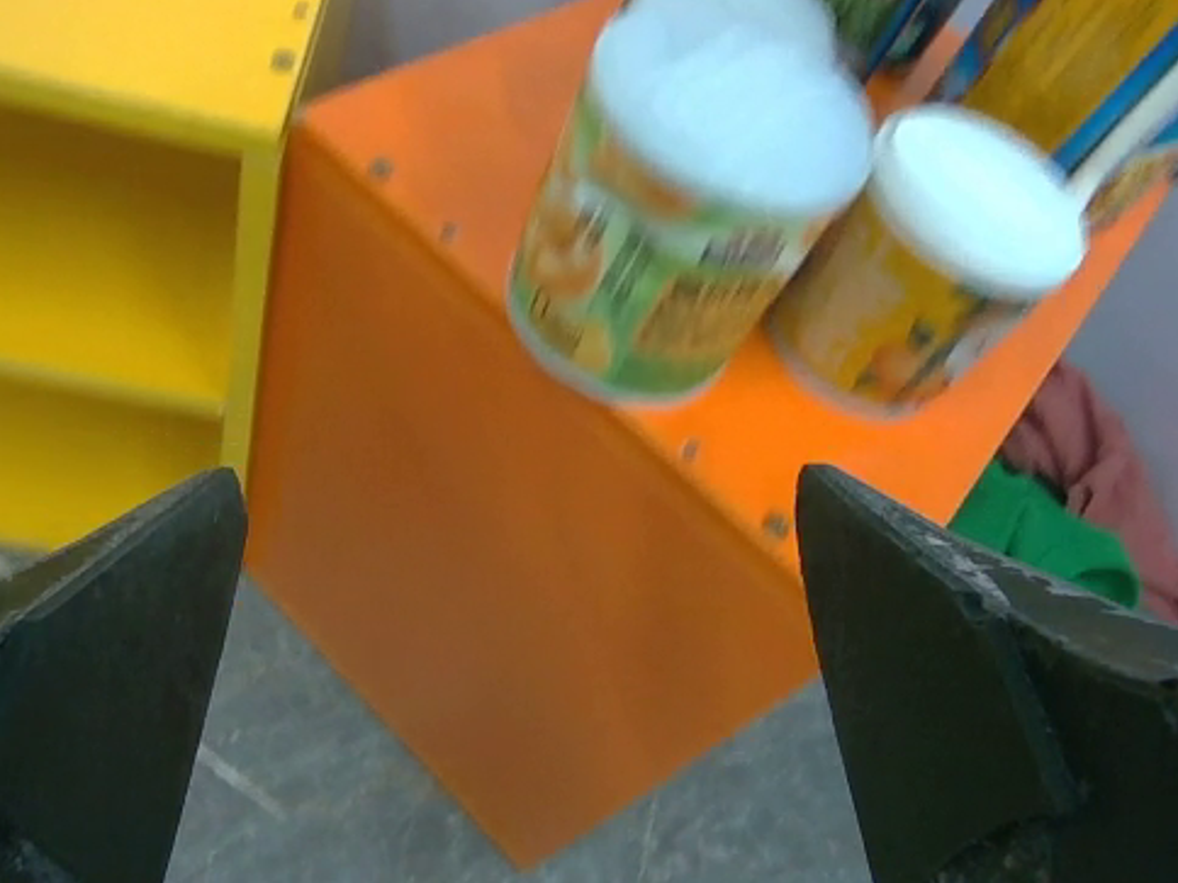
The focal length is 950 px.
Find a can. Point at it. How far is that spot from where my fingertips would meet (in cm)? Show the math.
Where the fingertips would meet: pixel (515, 489), depth: about 14.9 cm
Can: pixel (714, 149), depth: about 21.6 cm
Forward = object depth - fingertip depth = 21.6 - 14.9 = 6.7 cm
Right of the fingertips: about 4.4 cm
Down from the fingertips: about -6.8 cm
Distance = sqrt(forward^2 + right^2 + down^2) = sqrt(6.7^2 + 4.4^2 + (-6.8)^2) = 10.5 cm
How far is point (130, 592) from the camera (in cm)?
10.7
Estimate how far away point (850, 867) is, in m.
0.566
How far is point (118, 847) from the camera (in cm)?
10.4
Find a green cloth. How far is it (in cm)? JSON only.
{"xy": [1011, 514], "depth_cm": 65.0}
